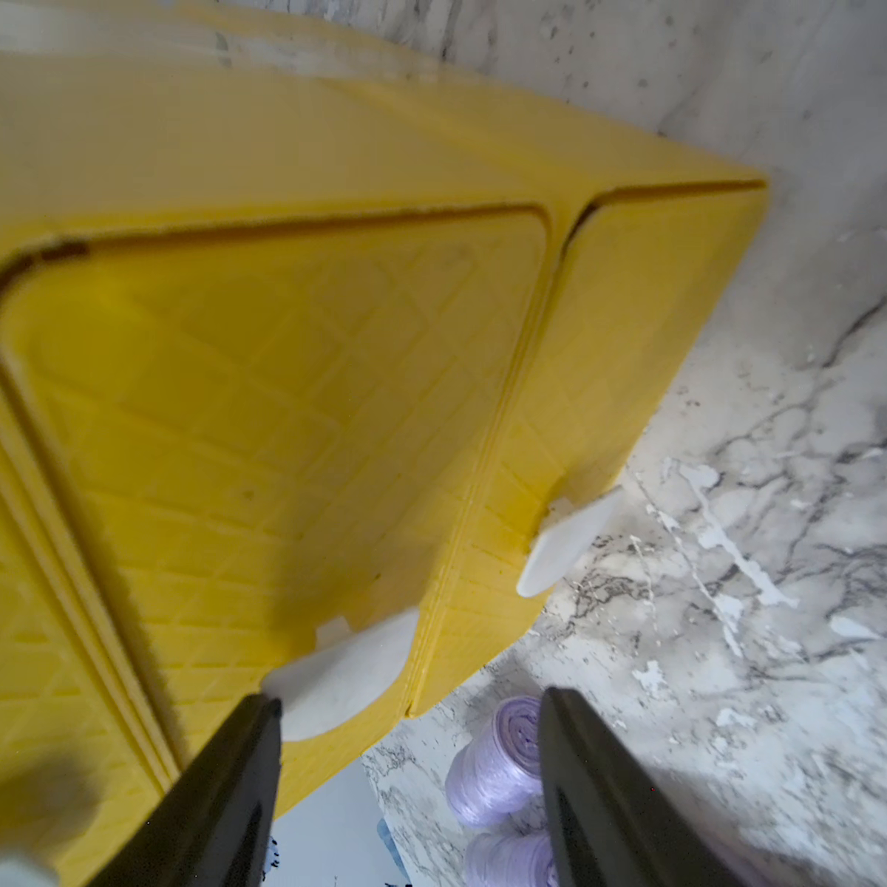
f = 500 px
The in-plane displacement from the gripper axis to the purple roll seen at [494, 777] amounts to 1.8in to the right and 6.3in down.
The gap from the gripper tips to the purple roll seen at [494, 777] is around 7.5in.
